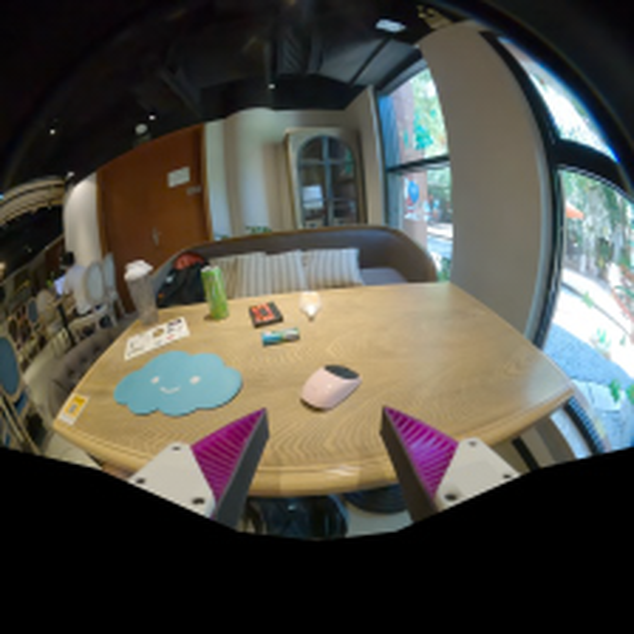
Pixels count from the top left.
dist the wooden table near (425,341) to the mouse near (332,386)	0.260 m.
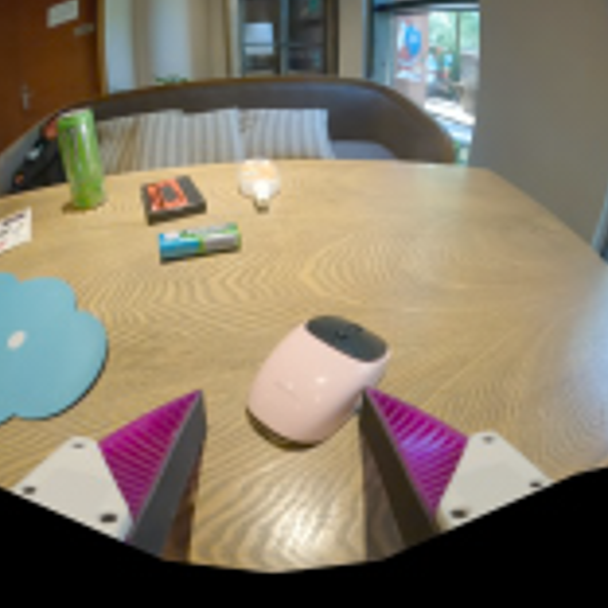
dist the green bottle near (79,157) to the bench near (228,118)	0.976 m.
